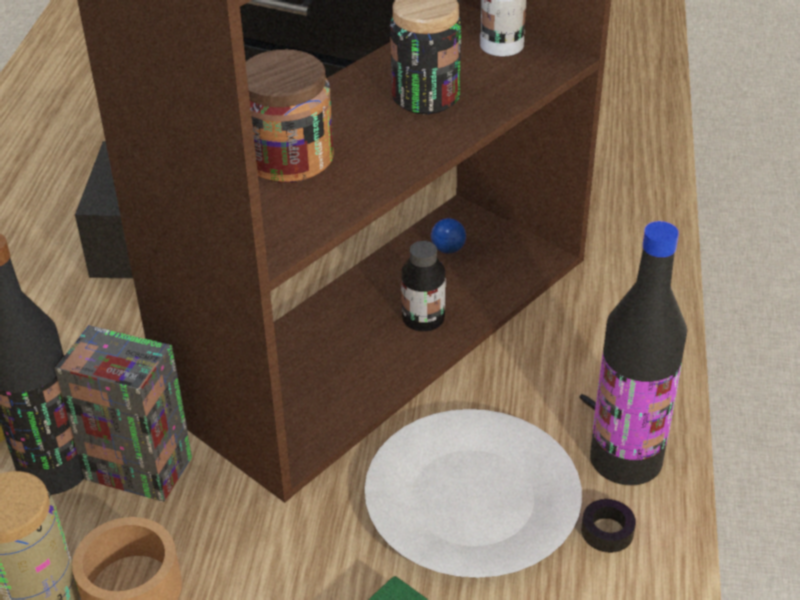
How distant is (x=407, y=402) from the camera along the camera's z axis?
1395 mm

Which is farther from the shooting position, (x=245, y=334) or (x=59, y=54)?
(x=59, y=54)

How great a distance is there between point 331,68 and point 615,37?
0.56 meters

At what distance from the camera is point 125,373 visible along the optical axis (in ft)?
3.95

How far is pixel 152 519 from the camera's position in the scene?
4.199 feet

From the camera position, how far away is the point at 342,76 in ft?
4.46

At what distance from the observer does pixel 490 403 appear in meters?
1.39

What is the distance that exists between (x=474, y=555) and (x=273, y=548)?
7.75 inches

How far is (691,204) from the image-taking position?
1655mm

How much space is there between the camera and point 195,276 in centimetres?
117.4

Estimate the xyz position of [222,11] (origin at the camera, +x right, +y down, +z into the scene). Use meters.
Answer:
(-0.129, -0.210, 0.930)

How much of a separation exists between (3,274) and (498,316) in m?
0.58

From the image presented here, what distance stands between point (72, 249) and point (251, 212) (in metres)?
0.63

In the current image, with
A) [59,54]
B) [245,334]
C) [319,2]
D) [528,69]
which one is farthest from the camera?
[59,54]

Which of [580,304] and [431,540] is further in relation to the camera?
[580,304]

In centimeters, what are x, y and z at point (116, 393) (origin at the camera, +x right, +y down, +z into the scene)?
(-26.7, 8.8, 120.3)

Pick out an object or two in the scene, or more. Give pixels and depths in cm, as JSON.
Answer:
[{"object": "jar", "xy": [289, 115], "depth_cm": 116.1}]

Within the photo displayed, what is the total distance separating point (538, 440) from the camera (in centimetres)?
133.2
